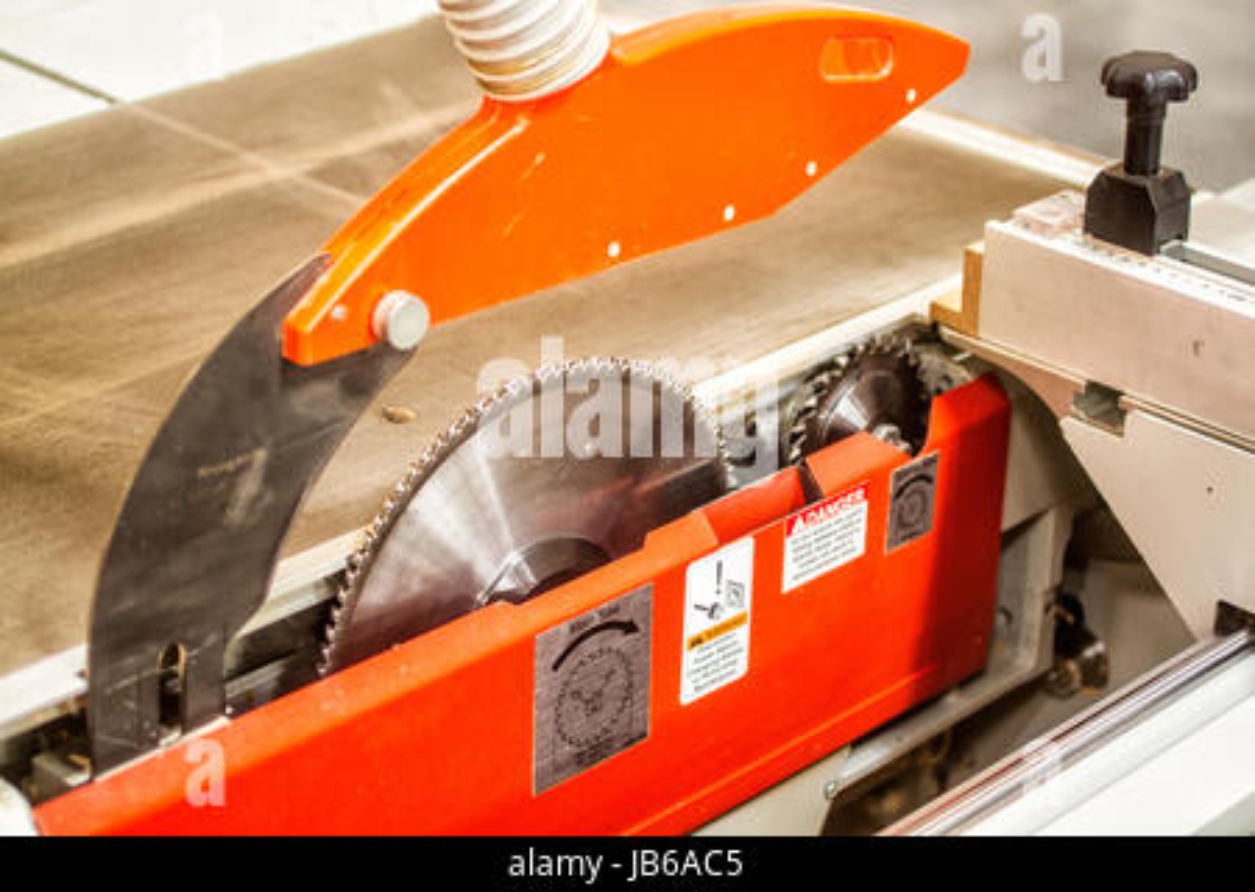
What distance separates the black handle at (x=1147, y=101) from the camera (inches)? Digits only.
69.1
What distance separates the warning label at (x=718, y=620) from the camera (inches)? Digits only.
70.1
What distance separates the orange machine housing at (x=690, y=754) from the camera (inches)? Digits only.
72.2
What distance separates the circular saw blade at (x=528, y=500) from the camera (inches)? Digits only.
67.7
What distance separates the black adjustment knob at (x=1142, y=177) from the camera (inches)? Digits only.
70.9
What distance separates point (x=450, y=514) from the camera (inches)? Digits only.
66.1
